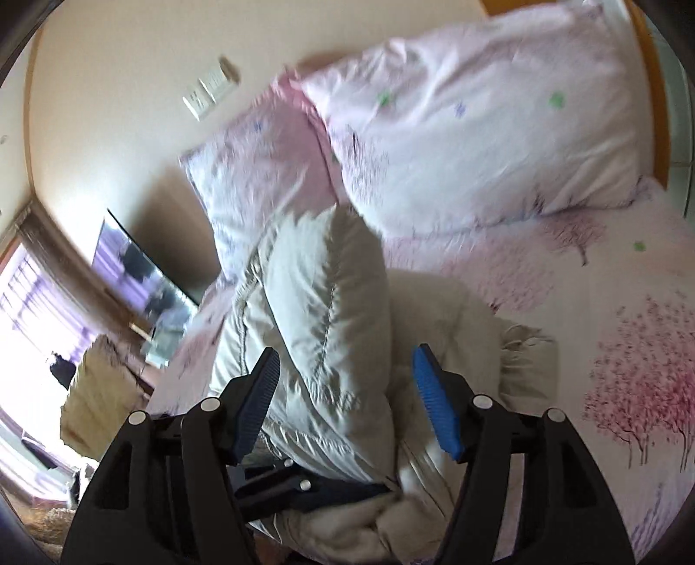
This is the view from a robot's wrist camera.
pixel (405, 139) z distance from camera = 34.1 cm
depth at pixel (513, 84) = 20.6 cm
pixel (181, 253) range from camera = 103.2 cm
pixel (464, 184) camera depth = 33.1 cm
pixel (197, 120) depth (from camera) = 53.2 cm
estimated depth of pixel (278, 498) = 12.4 cm
camera-to-pixel (255, 97) distance = 46.7 cm
